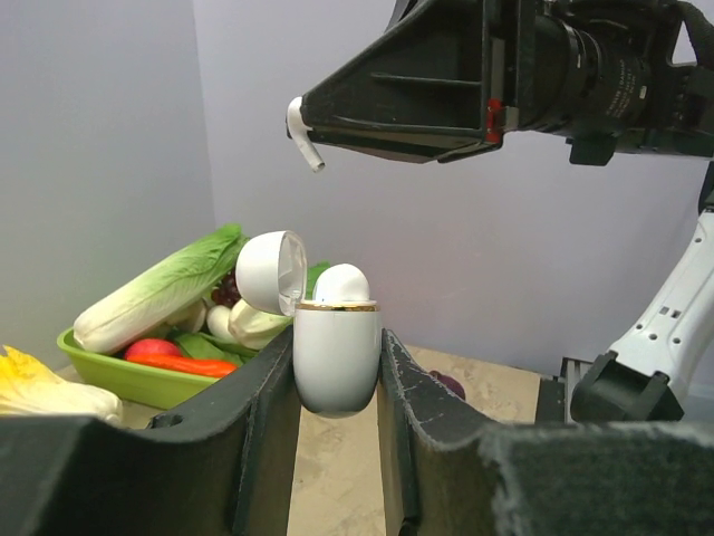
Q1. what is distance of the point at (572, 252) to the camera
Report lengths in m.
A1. about 0.669 m

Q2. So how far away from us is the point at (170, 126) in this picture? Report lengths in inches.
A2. about 32.3 in

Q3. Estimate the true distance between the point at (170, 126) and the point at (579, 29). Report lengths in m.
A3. about 0.770 m

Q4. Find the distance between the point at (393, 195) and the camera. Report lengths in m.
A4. about 0.765 m

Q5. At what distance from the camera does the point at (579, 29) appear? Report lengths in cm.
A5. about 24.2 cm

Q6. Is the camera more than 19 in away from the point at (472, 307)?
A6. yep

